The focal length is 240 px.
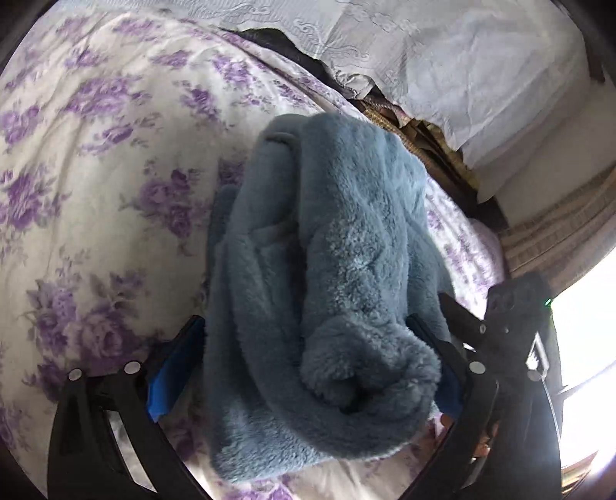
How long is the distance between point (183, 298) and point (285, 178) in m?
0.071

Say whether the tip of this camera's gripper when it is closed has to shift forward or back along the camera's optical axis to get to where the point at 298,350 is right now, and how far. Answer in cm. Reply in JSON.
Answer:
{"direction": "back", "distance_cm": 5.6}

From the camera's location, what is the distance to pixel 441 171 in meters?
0.638

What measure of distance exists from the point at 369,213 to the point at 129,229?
10.6 centimetres

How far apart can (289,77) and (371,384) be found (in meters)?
0.361

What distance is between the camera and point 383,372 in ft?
0.205

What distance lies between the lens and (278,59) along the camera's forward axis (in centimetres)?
26.3

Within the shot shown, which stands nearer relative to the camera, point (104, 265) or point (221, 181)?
point (104, 265)

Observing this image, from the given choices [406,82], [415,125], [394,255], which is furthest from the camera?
[415,125]

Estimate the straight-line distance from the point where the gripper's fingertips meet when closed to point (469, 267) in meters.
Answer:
0.479

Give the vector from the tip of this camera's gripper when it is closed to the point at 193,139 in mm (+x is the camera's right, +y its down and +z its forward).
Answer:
(-77, -113, 7)

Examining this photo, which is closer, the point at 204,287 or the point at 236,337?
the point at 236,337

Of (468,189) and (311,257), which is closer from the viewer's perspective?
(311,257)

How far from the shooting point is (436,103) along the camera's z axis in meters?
0.428

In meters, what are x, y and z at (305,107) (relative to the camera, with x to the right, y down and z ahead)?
(0.000, -0.188, 0.266)

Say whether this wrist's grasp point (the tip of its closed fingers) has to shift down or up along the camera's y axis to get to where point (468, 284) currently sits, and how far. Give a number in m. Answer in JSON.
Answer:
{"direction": "down", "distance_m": 0.031}

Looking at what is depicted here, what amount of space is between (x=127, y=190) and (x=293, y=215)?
0.286ft

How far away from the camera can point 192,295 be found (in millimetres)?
100

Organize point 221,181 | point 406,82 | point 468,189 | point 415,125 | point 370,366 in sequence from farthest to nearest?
1. point 468,189
2. point 415,125
3. point 406,82
4. point 221,181
5. point 370,366

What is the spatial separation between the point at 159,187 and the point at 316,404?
12.4 cm

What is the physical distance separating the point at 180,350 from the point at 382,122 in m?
0.578

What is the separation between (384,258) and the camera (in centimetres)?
8.4

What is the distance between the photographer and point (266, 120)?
0.687ft

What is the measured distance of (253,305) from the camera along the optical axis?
0.261 feet

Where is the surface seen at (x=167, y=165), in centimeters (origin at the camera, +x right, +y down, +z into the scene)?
(-8.1, -5.1, 11.5)

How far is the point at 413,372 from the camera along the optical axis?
0.060m

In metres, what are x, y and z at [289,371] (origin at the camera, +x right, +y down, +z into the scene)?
(-0.005, 0.039, 0.070)
